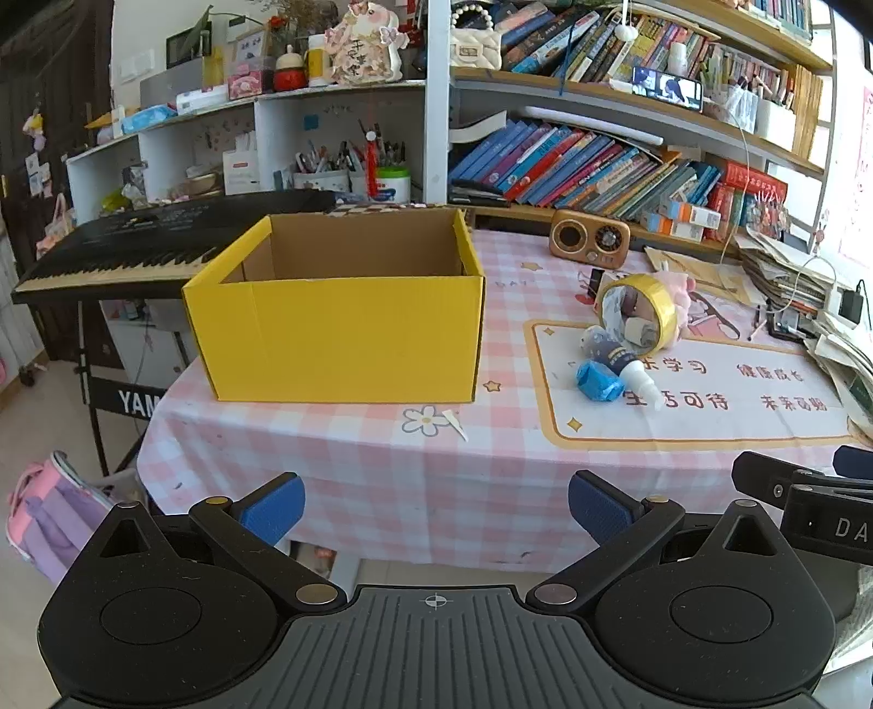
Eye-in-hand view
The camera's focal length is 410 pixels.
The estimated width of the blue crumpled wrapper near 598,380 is 4.5 cm.
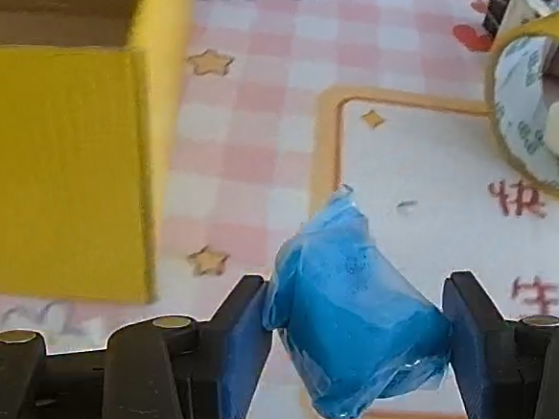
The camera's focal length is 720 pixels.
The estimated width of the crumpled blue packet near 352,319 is 2.7 cm.
